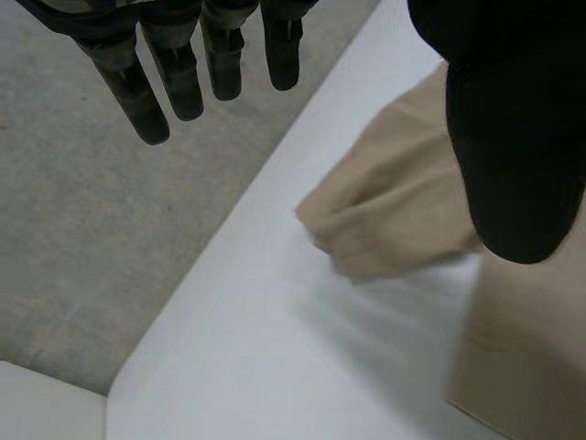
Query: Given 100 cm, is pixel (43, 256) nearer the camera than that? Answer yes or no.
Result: yes
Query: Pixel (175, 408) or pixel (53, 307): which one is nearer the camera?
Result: pixel (175, 408)
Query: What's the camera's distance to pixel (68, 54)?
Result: 57.3 cm
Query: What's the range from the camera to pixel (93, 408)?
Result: 61.3 cm
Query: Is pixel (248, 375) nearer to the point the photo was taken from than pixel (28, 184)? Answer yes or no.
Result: yes
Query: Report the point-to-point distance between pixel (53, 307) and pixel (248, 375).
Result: 41.2 cm
